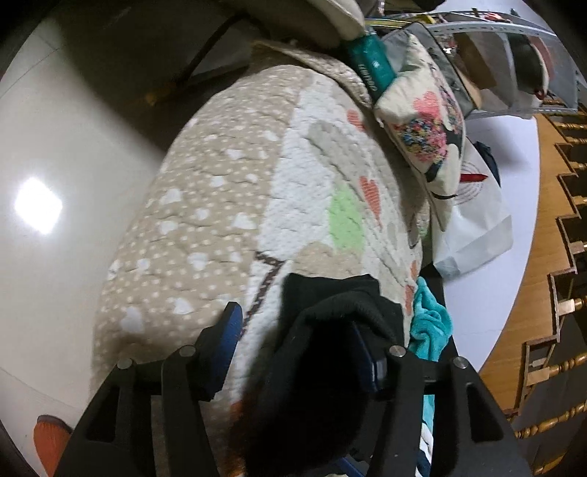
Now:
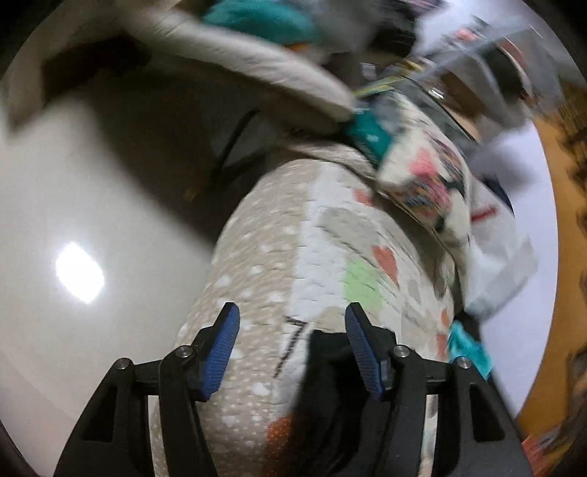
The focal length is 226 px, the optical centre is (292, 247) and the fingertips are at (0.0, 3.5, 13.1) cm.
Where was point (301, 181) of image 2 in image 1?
[289, 85]
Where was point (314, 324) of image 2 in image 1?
[292, 264]
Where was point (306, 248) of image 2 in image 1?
[288, 161]
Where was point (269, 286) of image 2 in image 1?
[235, 205]
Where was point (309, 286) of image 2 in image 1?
[289, 210]
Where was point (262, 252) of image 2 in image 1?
[230, 158]
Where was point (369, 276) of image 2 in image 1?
[354, 209]
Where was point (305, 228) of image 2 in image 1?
[289, 136]
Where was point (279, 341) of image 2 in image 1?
[244, 287]
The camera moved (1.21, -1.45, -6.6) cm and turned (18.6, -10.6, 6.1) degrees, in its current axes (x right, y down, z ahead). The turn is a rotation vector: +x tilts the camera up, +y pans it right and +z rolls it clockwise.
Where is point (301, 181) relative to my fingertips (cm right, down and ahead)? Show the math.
Same point in image 1: (289, 85)
Lens distortion: too large to triangulate
Estimated depth ≈ 34.0 cm
Right of the camera ≈ 1.4 cm
Down from the camera ≈ -10.3 cm
From the fingertips = (right, down, depth) − fingertips = (1.4, -10.3, 34.0) − (0.0, 3.5, 13.1) = (1.4, -13.8, 20.9) cm
Between the fingers? no
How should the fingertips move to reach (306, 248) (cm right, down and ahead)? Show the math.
Same point in image 1: (288, 161)
Lens distortion: small
With the camera's turn undone = (288, 161) rotated by (-18.6, 10.6, -6.1) degrees = (324, 236)
Shift in x = 324 − 306 = 18 px
Pixels from centre = 324 − 292 = 32 px
Depth = (focal length × move right − pixels from centre × move ahead) / shift = (226 × 1.21 − 32 × (-6.6)) / 18 = (273.46 − (-211.2)) / 18 = 484.66 / 18 = 26.9 cm
Right of the camera = (x − centre x) × depth / focal length = (306 − 292) × 26.9 / 226 = 1.7 cm
Down from the camera = (y − centre y) × depth / focal length = (248 − 247) × 26.9 / 226 = 0.1 cm
From the fingertips = (right, down, depth) − fingertips = (1.7, 0.1, 26.9) − (0.0, 3.5, 13.1) = (1.7, -3.4, 13.8) cm
Between the fingers? no
